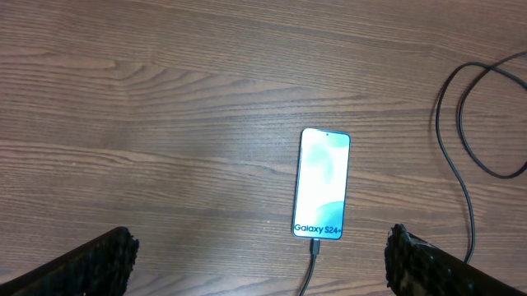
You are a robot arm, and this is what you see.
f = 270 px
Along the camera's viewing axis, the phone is 0.400m out.
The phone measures 0.074m across.
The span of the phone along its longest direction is 0.158m.
